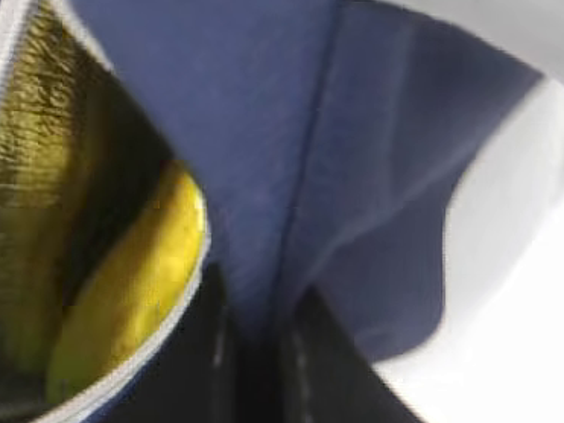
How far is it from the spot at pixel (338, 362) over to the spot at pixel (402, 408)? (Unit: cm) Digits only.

1.0

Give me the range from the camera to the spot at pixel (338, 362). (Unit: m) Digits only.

0.088

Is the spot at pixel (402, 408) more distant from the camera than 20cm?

no

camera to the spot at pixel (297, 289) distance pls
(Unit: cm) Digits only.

10.5

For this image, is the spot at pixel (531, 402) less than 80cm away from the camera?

yes

